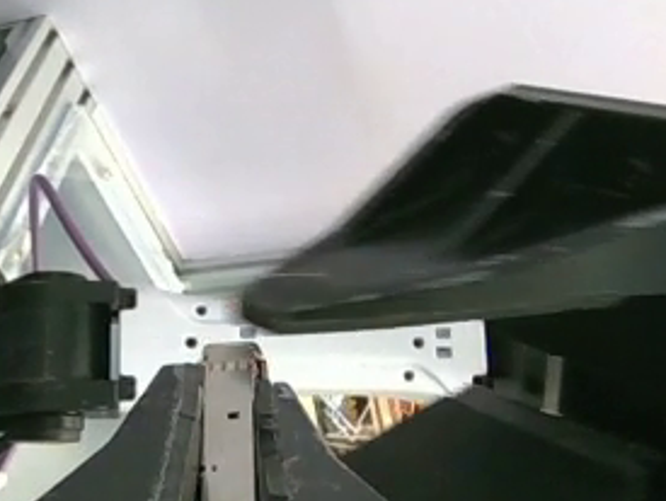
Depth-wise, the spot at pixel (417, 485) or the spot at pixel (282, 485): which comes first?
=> In this photo, of the spot at pixel (417, 485) and the spot at pixel (282, 485), the one closer to the camera is the spot at pixel (282, 485).
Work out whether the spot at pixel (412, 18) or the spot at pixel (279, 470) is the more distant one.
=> When the spot at pixel (412, 18) and the spot at pixel (279, 470) are compared by camera distance, the farther is the spot at pixel (412, 18).
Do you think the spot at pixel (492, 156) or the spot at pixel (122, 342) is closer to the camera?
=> Comparing the spot at pixel (492, 156) and the spot at pixel (122, 342), the smaller distance from the camera belongs to the spot at pixel (492, 156).
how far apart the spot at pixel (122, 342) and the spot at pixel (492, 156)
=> Between the spot at pixel (122, 342) and the spot at pixel (492, 156), the distance is 32.4cm.
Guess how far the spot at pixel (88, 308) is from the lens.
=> Looking through the camera, the spot at pixel (88, 308) is about 47.5cm away.
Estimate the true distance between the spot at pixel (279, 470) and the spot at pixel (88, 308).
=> The estimated distance from the spot at pixel (88, 308) to the spot at pixel (279, 470) is 39.3cm.
